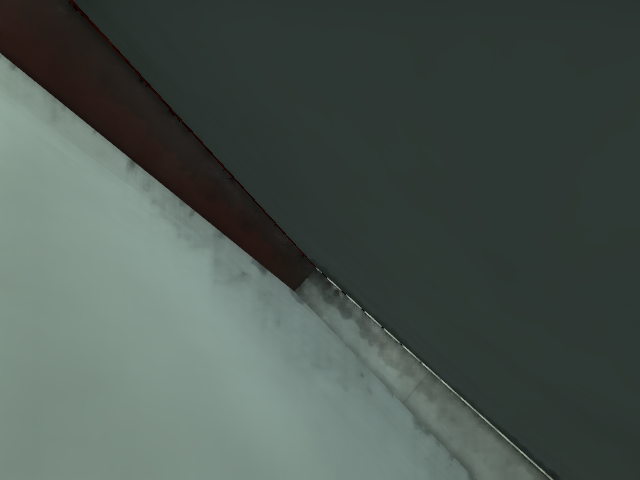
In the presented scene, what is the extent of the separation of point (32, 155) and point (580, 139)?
0.434 meters

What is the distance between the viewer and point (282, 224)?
3.632 ft

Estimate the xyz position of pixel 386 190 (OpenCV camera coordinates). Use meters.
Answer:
(0.044, -0.033, 0.209)

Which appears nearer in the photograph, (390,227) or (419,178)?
(419,178)

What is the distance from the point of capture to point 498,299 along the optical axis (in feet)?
0.693

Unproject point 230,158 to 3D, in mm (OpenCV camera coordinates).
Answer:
(-208, -189, 726)

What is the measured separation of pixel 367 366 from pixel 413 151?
1.443 m

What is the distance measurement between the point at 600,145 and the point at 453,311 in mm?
263

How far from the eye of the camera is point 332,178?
0.902 feet

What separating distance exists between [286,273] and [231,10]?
1.511m

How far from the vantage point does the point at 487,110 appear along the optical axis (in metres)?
0.101

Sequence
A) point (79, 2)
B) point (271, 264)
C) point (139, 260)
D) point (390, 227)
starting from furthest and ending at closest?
point (271, 264)
point (79, 2)
point (139, 260)
point (390, 227)

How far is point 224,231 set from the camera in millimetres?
1252

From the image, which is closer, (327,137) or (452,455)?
(327,137)

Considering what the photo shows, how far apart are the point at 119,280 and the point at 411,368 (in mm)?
1361

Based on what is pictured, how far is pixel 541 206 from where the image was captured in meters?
0.116

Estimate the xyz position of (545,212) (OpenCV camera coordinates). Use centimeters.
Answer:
(8.4, -1.0, 11.7)

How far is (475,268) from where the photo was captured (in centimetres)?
20.0

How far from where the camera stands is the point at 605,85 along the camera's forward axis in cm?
7.2

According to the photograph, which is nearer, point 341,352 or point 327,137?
point 327,137

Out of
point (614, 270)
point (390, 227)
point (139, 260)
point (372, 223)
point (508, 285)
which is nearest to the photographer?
point (614, 270)

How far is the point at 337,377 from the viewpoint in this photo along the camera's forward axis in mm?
636
